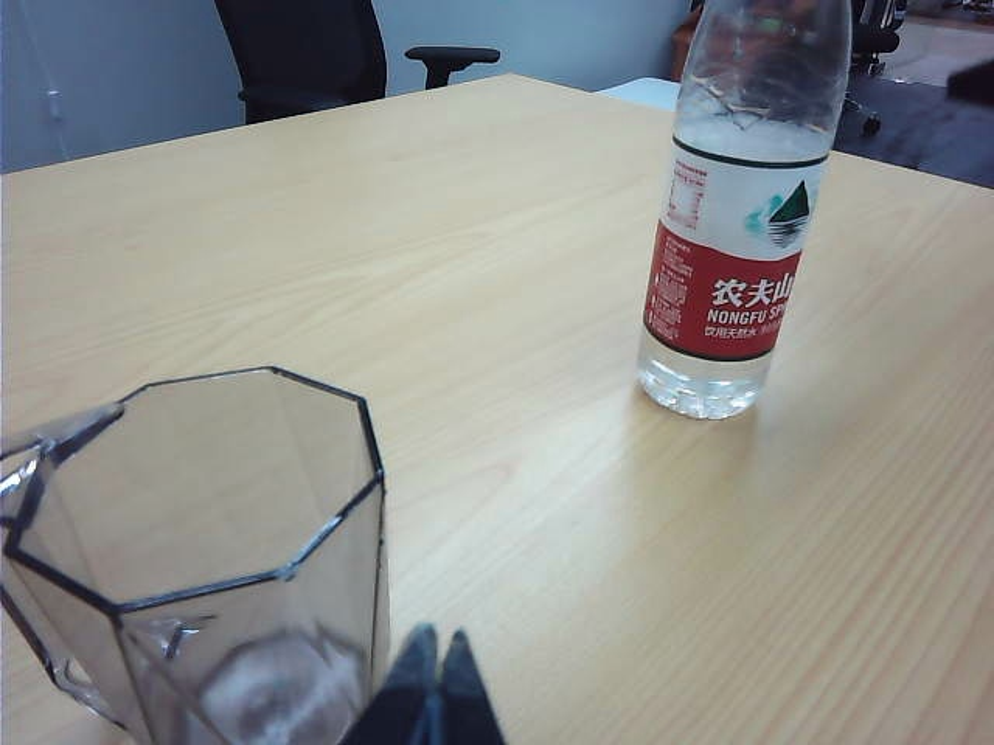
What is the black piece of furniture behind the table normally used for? It is normally used for sitting on.
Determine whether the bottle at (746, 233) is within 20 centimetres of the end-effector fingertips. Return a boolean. false
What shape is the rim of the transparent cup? A polygon, roughly octagonal
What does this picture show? A clear faceted cup and a plastic bottle with a red and white label stand on a light wooden table, with office chairs in the background and dark gripper tips at the bottom edge.
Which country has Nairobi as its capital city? Nairobi is the capital of Kenya.
